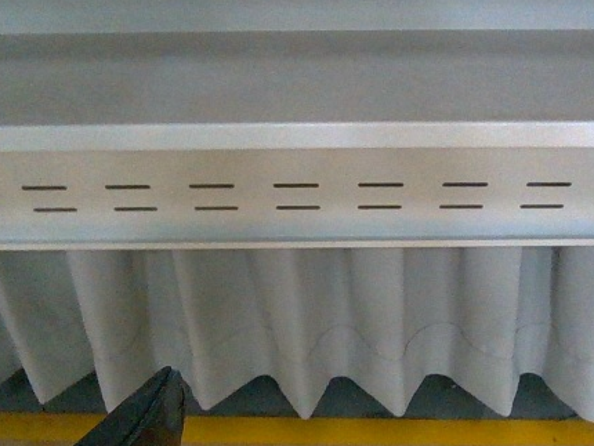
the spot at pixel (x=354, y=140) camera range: 0.445 meters.
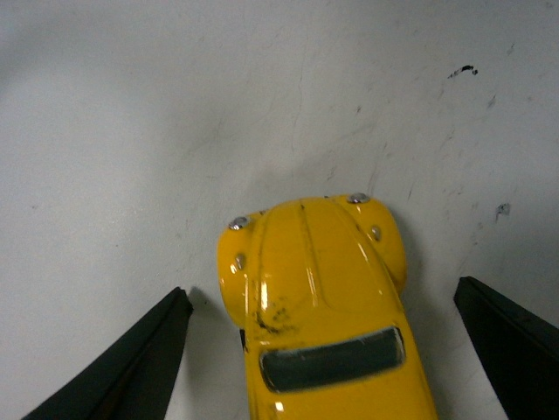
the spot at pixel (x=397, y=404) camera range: 0.069 meters.
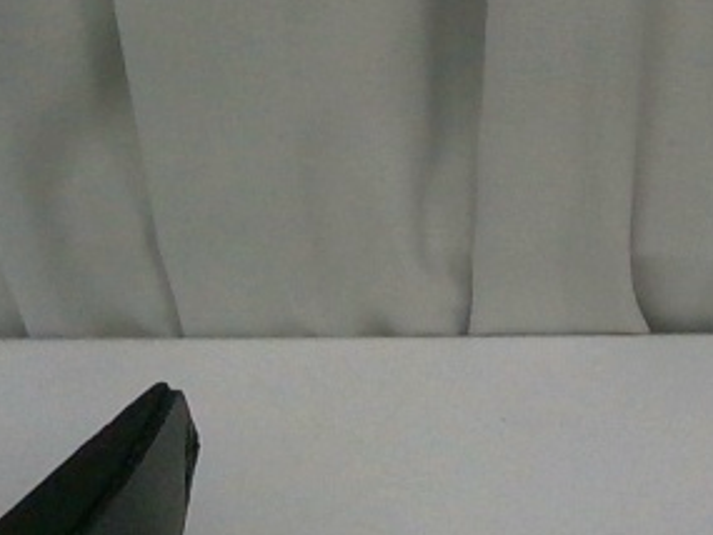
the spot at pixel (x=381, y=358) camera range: 0.495 meters.
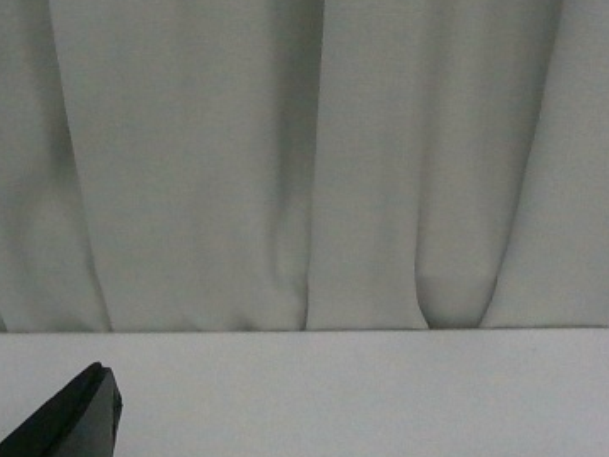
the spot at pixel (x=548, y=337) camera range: 0.493 meters.
